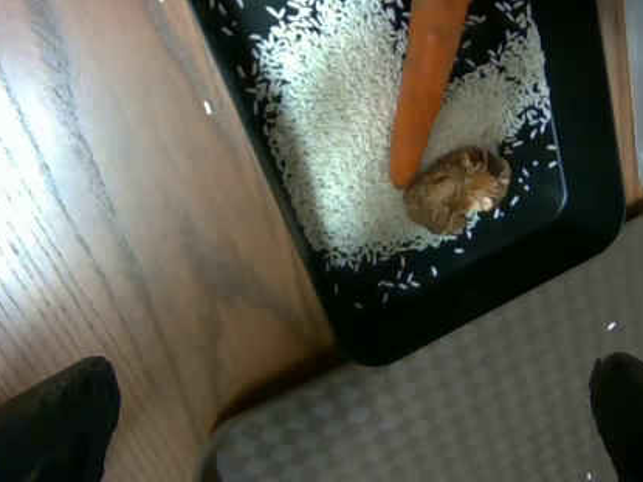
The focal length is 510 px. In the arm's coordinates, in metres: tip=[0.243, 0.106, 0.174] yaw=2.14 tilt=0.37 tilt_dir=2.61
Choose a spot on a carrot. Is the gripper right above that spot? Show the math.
Carrot: at (431, 48)
Spot straight below the gripper: (239, 171)
Gap right in the picture ≈ 0.092 m
Gap up in the picture ≈ 0.062 m
Picture right, in the arm's axes = (cos(yaw), sin(yaw)) = (cos(2.14), sin(2.14)) = (-0.539, 0.842)
Picture up, in the arm's axes = (-sin(yaw), cos(yaw)) = (-0.842, -0.539)
Move = gap right · picture right + gap up · picture up = 0.092 · (-0.539, 0.842) + 0.062 · (-0.842, -0.539) = (-0.102, 0.044) m
New position = tip + move = (0.243, 0.106) + (-0.102, 0.044) = (0.141, 0.150) m
Length of the move = √((-0.102)² + 0.044²) = 0.111 m
Lined up (within 0.02 m)? 0.111 ≥ 0.02, so no
